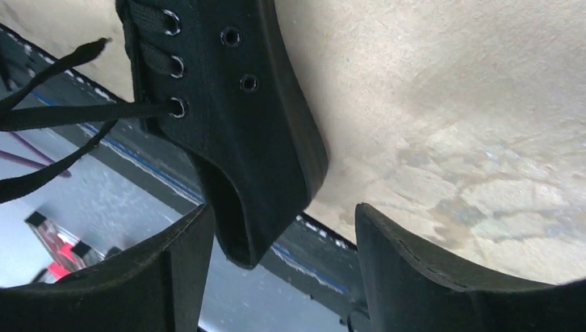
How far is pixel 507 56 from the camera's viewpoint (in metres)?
0.13

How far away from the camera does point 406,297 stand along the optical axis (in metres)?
0.09

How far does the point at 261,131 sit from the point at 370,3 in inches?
2.74

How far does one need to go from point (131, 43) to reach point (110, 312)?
0.364 feet

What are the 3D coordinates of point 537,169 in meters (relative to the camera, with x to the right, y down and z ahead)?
(0.111, 0.002, 0.160)

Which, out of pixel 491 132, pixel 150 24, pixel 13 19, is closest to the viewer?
pixel 150 24

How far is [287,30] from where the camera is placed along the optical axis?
0.553ft

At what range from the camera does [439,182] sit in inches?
7.53

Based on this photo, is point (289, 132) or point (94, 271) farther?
point (289, 132)

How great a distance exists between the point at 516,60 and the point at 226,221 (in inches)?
5.96

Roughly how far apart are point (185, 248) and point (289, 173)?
8.3 cm

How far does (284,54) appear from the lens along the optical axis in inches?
6.82

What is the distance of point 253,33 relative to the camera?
14.1cm

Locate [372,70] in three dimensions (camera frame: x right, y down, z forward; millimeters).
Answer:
(37, -44, 163)

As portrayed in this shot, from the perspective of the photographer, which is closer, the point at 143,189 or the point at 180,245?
the point at 180,245

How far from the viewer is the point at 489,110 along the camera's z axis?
0.15 meters

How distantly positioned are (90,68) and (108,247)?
1.453ft

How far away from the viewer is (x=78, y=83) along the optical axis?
285 millimetres

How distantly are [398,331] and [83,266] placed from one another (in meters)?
0.79

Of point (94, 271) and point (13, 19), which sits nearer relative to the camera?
point (94, 271)

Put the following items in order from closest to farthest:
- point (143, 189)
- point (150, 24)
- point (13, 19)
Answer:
point (150, 24)
point (13, 19)
point (143, 189)

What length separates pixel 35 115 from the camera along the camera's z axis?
12.0cm

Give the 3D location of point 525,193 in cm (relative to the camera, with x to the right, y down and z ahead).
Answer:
(11.4, 1.3, 17.1)
